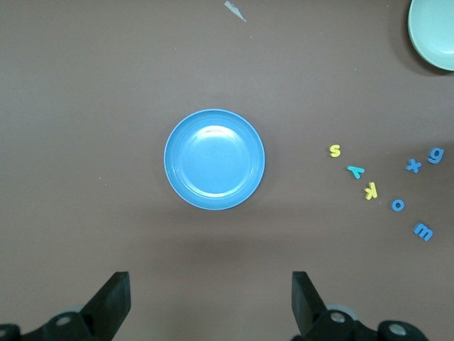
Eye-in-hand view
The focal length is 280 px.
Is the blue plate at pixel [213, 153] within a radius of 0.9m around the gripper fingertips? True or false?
True

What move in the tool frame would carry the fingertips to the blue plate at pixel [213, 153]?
0.021m left, 0.069m up, 0.398m forward

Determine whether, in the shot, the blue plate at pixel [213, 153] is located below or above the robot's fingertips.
Above

